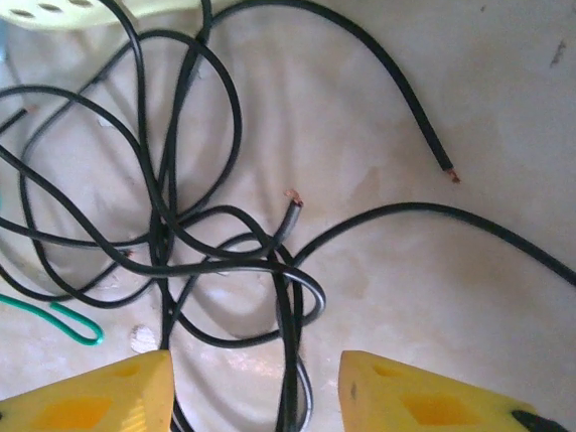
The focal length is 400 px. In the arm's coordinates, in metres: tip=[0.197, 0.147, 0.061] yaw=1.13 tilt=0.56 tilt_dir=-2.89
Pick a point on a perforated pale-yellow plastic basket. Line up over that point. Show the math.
Perforated pale-yellow plastic basket: pixel (33, 2)
Spot straight below the gripper: (300, 325)
Error right in the image ≈ -0.096 m
Error up in the image ≈ 0.115 m
Image right, in the arm's axes = (cos(yaw), sin(yaw)) = (cos(1.13), sin(1.13)) = (0.427, 0.904)
Image up, in the arm's axes = (-sin(yaw), cos(yaw)) = (-0.904, 0.427)
Move = error right × image right + error up × image up = -0.096 × (0.427, 0.904) + 0.115 × (-0.904, 0.427) = (-0.145, -0.038) m
Goal = tip + move = (0.197, 0.147) + (-0.145, -0.038) = (0.052, 0.109) m
Distance to move = √((-0.145)² + (-0.038)²) = 0.150 m
Lined up to begin with (within 0.02 m)? 0.150 ≥ 0.02, so no
